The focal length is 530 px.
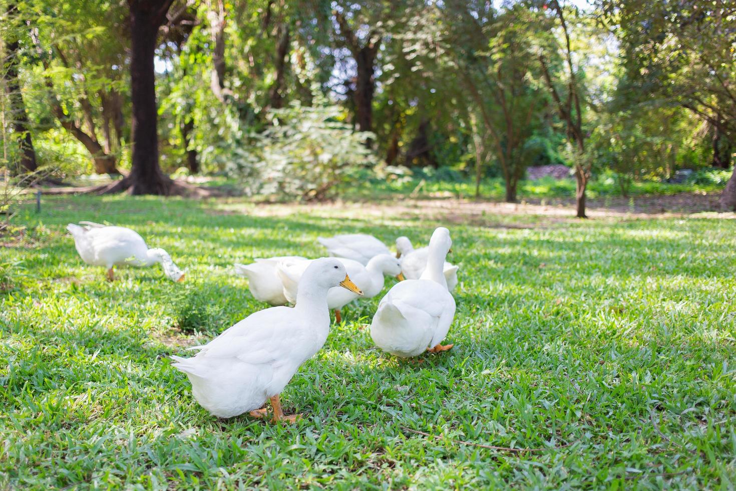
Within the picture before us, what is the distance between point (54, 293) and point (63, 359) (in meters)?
1.48

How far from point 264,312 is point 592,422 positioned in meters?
1.67

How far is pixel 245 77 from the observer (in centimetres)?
1750

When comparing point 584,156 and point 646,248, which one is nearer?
point 646,248

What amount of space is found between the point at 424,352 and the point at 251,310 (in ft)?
4.94

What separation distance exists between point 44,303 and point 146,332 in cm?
107

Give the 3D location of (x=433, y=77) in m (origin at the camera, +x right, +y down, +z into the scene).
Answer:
(1.86, -4.73, 14.84)

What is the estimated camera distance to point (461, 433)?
2.40 meters

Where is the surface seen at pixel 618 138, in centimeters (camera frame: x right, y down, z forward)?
(496, -212, 1042)

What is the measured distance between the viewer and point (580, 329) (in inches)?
145

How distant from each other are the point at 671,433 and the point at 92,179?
23.1 m

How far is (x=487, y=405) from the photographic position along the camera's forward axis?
2646 mm

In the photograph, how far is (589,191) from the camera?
1673 centimetres

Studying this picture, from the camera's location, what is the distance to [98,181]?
20.1 m

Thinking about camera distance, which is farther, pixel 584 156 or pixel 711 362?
pixel 584 156

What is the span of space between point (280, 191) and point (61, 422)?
443 inches

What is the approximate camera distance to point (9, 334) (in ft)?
11.2

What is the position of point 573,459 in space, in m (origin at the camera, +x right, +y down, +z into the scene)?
(0.85, 0.88, 2.16)

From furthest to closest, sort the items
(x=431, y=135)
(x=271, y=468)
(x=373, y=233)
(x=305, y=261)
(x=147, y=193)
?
1. (x=431, y=135)
2. (x=147, y=193)
3. (x=373, y=233)
4. (x=305, y=261)
5. (x=271, y=468)

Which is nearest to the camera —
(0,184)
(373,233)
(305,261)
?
(305,261)

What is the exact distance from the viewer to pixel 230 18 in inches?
666

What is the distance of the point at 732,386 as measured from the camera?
8.63 feet

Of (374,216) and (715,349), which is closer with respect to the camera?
(715,349)
